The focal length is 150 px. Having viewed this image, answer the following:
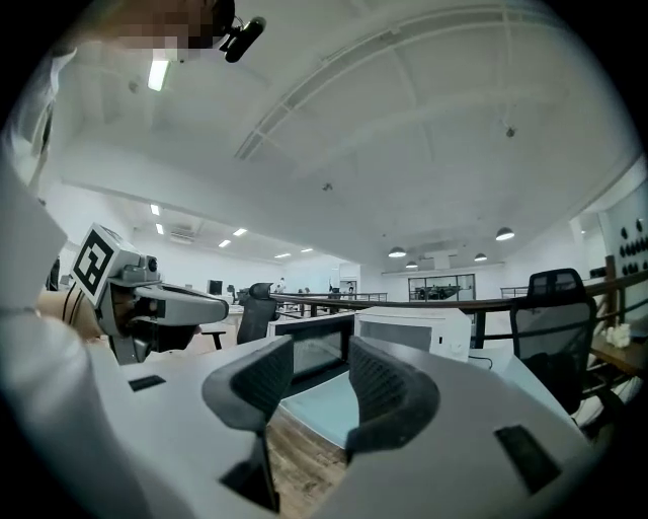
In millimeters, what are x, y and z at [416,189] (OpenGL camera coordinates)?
(2150, 1628, -2998)

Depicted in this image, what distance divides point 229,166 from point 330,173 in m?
1.88

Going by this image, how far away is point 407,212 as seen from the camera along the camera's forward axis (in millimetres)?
3799

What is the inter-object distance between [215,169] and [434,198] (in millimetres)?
4602

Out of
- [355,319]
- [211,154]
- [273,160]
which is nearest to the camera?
[355,319]

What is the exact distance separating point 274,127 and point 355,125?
1.18 m

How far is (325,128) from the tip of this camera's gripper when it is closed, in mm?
2715

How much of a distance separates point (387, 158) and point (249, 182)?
2487 mm

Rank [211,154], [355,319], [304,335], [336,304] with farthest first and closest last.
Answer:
[211,154] → [336,304] → [355,319] → [304,335]

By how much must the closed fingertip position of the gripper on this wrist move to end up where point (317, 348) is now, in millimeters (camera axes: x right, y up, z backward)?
(-10, -234, -354)

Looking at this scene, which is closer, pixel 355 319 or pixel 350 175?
pixel 355 319

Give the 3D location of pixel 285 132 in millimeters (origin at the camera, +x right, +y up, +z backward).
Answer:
(-577, 1970, -1921)

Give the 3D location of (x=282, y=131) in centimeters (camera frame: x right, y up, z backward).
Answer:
(-60.3, 196.8, -189.4)

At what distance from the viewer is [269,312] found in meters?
1.21

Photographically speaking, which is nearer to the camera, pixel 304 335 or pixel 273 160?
pixel 304 335

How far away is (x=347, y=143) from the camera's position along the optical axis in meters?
2.15

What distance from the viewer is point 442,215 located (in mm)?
3616

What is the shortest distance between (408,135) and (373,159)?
757mm

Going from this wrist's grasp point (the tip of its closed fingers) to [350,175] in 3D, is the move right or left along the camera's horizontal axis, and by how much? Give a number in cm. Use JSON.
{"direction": "right", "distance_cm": 58.4}

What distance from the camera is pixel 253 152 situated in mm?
2086

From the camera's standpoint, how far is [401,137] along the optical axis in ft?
6.29

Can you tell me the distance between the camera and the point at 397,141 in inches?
78.96

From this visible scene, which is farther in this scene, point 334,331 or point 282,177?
point 282,177

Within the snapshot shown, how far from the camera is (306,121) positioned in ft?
5.79

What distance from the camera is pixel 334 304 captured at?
1291mm

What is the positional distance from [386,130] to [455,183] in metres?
2.12

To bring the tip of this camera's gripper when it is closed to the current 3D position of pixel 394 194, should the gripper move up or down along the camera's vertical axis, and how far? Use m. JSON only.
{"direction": "up", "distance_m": 1.613}
